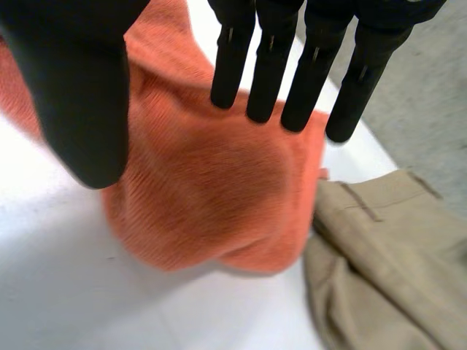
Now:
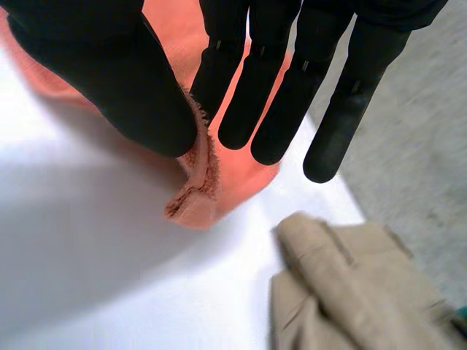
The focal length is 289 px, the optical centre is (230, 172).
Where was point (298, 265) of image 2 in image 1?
[324, 228]
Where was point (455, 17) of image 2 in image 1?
out of view
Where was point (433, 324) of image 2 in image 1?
[460, 261]
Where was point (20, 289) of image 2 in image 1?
[97, 297]
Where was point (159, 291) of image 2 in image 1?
[204, 277]
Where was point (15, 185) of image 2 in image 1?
[70, 217]
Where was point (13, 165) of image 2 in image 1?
[64, 200]
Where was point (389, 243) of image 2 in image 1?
[415, 189]
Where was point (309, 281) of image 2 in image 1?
[336, 242]
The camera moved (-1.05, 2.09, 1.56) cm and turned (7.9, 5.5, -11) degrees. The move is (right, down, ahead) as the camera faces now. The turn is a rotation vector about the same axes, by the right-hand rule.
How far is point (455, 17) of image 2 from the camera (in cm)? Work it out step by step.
Match in image 1: out of view, so can't triangulate
Depth ≈ 48.0 cm
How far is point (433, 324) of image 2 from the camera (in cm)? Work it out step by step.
Match in image 1: (460, 261)
Lens distortion: small
With the camera's turn undone = (460, 261) rotated by (-7.9, -5.5, 11) degrees = (406, 339)
Parallax in x = 406 − 433 = -27 px
Pixels from centre = 406 − 230 = 176 px
Depth = (focal length × move right − pixels from centre × move ahead) / parallax = (289 × (-1.05) − 176 × 1.56) / (-27) = (-303.45 − 274.56) / (-27) = -578.01 / (-27) = 21.4 cm
